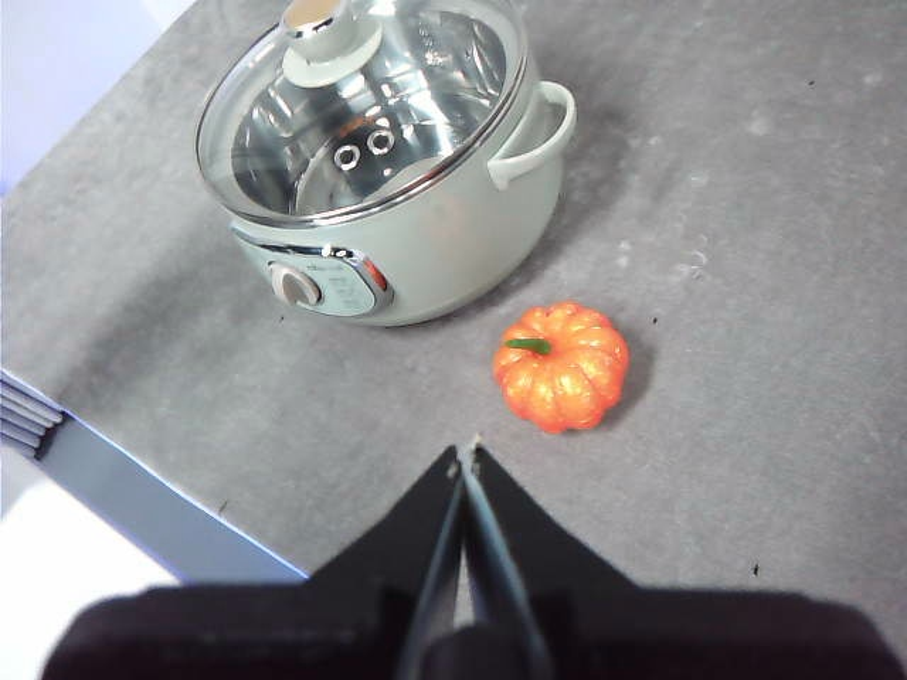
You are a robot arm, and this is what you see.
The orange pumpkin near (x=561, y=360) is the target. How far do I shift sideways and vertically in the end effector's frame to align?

right by 5.9 centimeters, down by 7.8 centimeters

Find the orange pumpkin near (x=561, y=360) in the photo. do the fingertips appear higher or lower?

lower

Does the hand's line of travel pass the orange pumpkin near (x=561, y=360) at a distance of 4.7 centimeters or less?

no

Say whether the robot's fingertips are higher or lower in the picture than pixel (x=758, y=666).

higher

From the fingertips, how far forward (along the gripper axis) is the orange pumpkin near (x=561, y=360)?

approximately 23.5 centimeters

